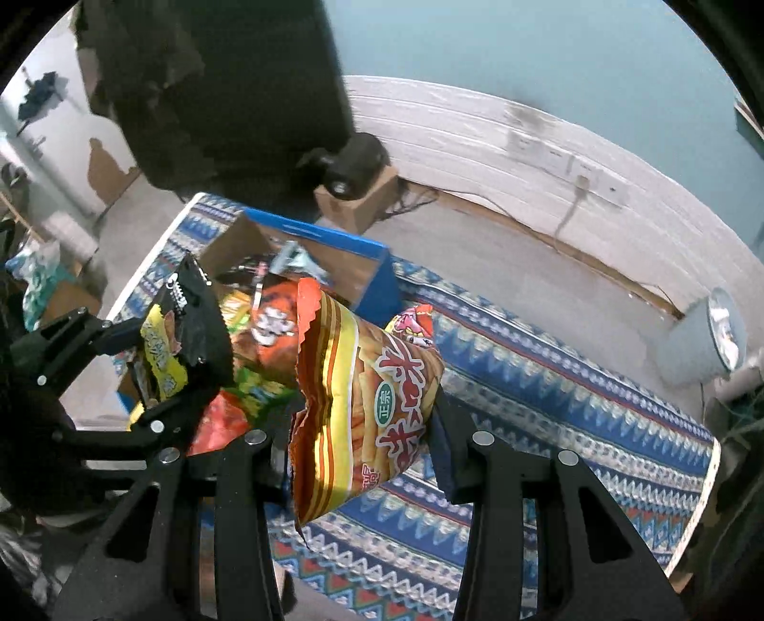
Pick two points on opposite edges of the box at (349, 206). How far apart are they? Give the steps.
Real span ≈ 26.5 cm
Edges: (323, 214), (399, 192)
Span in the image = √((399 - 323)² + (214 - 192)²) = 79 px
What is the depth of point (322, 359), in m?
0.08
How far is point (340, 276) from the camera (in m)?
0.38
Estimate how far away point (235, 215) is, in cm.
49.5
